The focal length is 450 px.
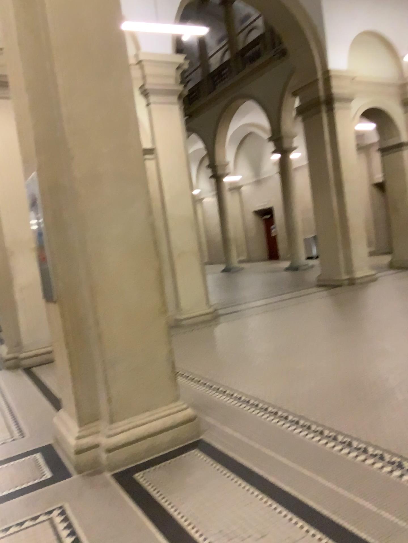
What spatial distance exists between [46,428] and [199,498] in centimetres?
198

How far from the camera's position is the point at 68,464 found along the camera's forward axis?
312 cm

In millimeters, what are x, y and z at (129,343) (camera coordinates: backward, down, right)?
(-3213, 563, -529)

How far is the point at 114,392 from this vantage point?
321 centimetres

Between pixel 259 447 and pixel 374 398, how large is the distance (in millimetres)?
1143

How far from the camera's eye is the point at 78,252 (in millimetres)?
3168

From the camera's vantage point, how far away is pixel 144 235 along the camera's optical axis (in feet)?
10.8

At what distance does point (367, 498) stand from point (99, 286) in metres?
2.06

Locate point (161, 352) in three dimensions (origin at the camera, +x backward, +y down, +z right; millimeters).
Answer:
(-3326, 646, -310)

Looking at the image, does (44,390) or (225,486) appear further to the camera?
(44,390)

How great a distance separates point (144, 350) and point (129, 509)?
1.08 m

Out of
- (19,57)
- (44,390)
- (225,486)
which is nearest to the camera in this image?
(225,486)

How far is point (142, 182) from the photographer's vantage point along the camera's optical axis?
10.8ft

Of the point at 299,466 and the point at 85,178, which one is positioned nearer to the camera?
the point at 299,466

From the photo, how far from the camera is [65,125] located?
302 cm

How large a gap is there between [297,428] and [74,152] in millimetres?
2489

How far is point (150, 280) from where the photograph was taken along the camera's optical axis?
330 cm

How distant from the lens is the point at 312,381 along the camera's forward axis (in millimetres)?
4051

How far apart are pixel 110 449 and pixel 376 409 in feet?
6.46

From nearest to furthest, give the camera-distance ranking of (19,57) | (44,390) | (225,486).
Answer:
(225,486), (19,57), (44,390)

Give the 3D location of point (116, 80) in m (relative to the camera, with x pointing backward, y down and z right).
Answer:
(-3.17, -1.32, -0.61)

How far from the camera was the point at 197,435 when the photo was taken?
3287 millimetres
